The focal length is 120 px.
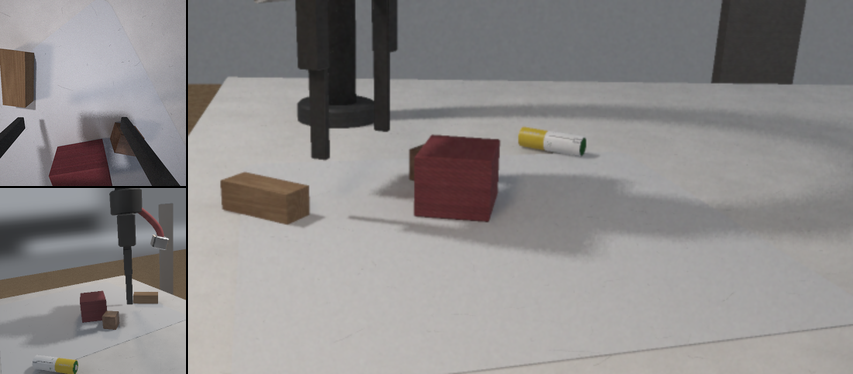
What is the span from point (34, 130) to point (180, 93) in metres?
0.210

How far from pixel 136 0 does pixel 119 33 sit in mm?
36

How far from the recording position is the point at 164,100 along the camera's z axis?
170mm

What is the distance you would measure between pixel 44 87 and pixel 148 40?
14.0cm

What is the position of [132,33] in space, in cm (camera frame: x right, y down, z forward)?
(4.6, -6.9, 14.3)

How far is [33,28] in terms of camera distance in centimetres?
13.2

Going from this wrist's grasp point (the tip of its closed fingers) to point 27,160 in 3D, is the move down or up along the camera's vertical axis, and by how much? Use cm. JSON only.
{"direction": "down", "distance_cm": 8.0}

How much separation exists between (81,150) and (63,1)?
18.3 centimetres

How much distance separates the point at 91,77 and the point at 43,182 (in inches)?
7.86

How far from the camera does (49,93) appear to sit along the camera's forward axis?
15.4cm

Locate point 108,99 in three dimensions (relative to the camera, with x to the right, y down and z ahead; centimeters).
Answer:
(2.0, 0.9, 16.3)

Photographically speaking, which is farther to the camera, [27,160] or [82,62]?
[27,160]

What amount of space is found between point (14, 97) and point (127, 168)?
0.201m

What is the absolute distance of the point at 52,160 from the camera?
0.610ft

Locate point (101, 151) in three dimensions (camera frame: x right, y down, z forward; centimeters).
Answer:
(1.1, 7.6, 15.6)

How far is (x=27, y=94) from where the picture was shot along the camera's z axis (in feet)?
0.438

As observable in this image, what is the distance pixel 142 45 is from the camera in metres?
0.147

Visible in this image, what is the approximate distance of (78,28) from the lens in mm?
135

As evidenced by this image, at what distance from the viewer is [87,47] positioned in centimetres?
14.2

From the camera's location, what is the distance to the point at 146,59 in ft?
0.501

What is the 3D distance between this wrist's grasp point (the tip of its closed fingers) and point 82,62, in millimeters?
73
